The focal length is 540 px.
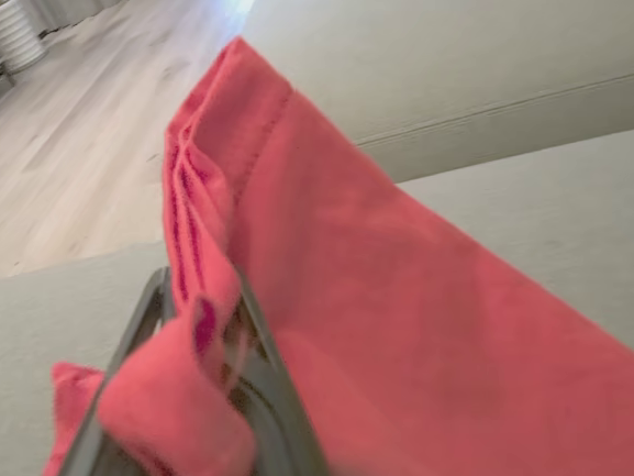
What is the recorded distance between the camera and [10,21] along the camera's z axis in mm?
2762

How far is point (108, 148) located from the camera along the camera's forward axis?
155.2 cm

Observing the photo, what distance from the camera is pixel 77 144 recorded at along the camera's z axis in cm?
167.5

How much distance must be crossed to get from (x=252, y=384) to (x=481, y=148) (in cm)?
42.6

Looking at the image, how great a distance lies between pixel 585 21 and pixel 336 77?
199 mm

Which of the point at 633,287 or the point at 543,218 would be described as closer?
the point at 633,287

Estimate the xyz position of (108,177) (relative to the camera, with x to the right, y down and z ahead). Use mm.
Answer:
(-561, -166, 1391)

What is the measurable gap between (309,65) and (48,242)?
93.1cm

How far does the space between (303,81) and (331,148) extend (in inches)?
16.97

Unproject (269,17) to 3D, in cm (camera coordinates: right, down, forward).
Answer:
(-6.6, -30.9, 76.1)

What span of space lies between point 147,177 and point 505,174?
43.90 inches

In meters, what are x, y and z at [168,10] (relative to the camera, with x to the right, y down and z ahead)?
(-0.751, -1.173, 2.686)

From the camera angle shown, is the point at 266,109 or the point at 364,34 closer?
the point at 266,109

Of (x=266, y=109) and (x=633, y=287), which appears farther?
(x=633, y=287)

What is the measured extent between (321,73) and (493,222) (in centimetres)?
30.8

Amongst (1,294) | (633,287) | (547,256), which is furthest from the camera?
(1,294)

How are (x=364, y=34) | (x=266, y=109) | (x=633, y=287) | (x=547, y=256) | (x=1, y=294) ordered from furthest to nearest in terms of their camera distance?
1. (x=364, y=34)
2. (x=1, y=294)
3. (x=547, y=256)
4. (x=633, y=287)
5. (x=266, y=109)

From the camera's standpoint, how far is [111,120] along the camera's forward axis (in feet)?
5.68

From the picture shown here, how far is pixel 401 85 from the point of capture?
501 millimetres

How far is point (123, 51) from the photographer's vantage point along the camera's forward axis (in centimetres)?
238.9

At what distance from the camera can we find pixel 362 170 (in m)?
0.15

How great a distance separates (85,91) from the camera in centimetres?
211.2

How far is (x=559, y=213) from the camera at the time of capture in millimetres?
294
